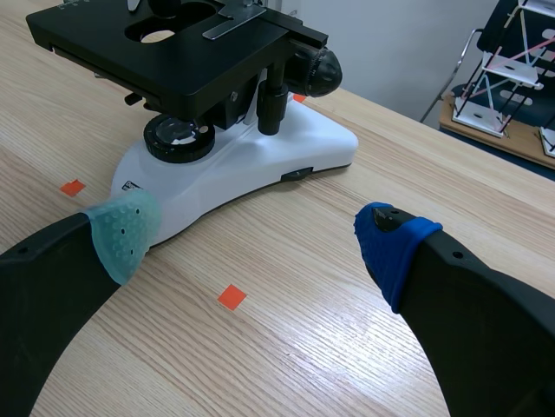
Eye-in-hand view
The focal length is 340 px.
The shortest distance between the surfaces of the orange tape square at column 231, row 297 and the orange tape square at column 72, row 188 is 0.192 metres.
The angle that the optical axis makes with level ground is 50°.
